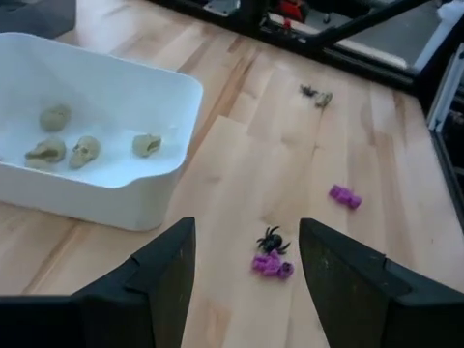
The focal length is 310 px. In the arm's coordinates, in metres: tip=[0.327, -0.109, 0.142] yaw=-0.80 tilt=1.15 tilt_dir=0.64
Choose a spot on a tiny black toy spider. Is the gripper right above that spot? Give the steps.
Tiny black toy spider: pixel (270, 243)
Spot straight below the gripper: below the picture
Offset right in the picture ≈ 0.074 m
Offset up in the picture ≈ 0.094 m
Picture right, in the arm's axes = (cos(yaw), sin(yaw)) = (cos(-0.80), sin(-0.80)) = (0.697, -0.717)
Picture up, in the arm's axes = (-sin(yaw), cos(yaw)) = (0.717, 0.697)
Move = offset right × picture right + offset up × picture up = 0.074 × (0.697, -0.717) + 0.094 × (0.717, 0.697) = (0.119, 0.012) m
Goal = tip + move = (0.327, -0.109) + (0.119, 0.012) = (0.446, -0.097) m
Distance to move = √(0.119² + 0.012²) = 0.120 m
Lined up (within 0.02 m)? 0.120 ≥ 0.02, so no
